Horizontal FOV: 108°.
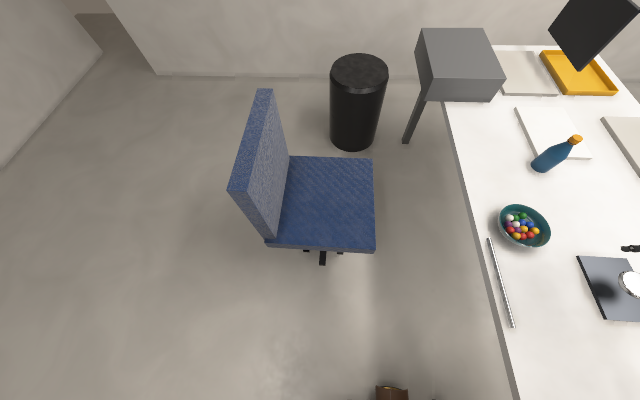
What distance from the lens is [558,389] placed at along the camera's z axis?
58.8 centimetres

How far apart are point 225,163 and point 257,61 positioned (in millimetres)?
1117

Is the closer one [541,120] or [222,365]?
[541,120]

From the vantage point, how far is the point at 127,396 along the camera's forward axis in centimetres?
118.7

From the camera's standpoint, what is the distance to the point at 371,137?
5.952 feet

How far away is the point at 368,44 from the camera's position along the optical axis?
203.3cm

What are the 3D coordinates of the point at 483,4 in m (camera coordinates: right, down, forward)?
(1.215, -1.453, 1.729)

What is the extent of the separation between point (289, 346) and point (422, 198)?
1271 millimetres

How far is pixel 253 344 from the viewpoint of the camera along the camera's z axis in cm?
127.5

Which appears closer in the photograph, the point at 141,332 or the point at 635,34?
the point at 141,332

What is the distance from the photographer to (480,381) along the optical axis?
3.827 ft

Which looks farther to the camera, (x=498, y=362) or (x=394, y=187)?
(x=394, y=187)

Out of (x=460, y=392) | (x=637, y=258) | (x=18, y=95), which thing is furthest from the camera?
(x=18, y=95)

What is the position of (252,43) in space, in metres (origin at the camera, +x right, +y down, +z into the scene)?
(-0.609, -1.412, 2.098)

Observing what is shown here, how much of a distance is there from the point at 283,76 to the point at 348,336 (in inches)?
91.99

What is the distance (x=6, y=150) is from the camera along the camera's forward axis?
194.3 cm

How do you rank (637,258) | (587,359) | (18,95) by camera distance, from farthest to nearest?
(18,95), (637,258), (587,359)

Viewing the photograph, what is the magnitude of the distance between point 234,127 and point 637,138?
2351 mm

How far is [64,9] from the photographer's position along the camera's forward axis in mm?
2296

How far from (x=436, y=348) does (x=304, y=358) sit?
2.311ft

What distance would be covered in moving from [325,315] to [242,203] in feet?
3.055

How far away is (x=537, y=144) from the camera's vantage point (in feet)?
3.058

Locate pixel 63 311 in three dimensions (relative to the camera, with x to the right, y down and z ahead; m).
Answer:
(-1.531, 0.665, 1.388)
